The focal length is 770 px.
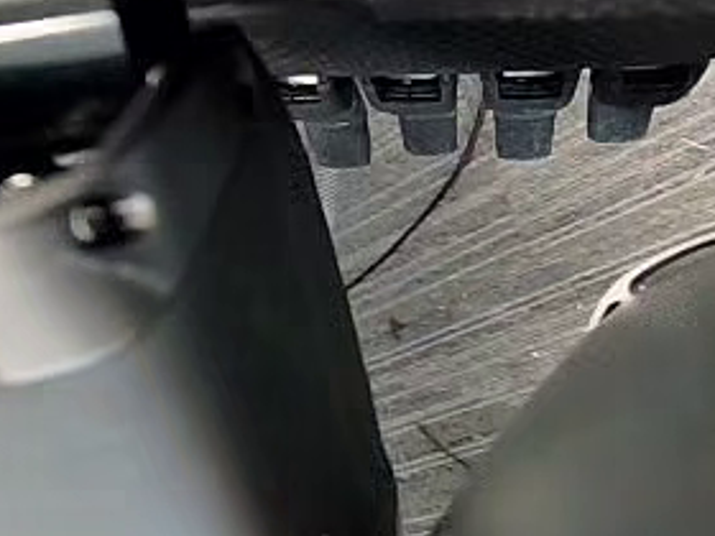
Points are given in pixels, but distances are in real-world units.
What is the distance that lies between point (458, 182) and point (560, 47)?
64.7cm

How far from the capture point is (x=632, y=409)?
0.076 m

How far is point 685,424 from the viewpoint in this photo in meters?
0.072

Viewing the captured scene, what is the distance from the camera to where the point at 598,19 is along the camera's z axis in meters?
0.087

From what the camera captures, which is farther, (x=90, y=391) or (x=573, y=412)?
(x=573, y=412)

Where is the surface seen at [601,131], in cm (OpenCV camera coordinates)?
(4.2, -2.4, 13.0)

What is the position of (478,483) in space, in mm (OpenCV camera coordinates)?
(13, 22, 78)

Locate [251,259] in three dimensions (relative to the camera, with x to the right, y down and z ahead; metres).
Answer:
(-0.009, -0.001, 0.066)

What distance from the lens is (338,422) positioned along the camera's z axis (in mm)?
76

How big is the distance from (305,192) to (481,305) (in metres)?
0.681

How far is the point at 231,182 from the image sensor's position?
2.58 inches

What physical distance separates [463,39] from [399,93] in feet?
0.122

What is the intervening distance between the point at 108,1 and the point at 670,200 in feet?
2.064

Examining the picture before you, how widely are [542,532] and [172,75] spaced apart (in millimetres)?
50

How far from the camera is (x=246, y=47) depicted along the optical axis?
0.076 metres

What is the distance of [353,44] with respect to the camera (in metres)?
0.092

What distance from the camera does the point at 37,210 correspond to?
5.1cm

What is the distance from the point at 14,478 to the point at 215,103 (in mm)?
32

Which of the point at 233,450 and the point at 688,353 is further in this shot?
the point at 688,353

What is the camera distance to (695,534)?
0.059 meters
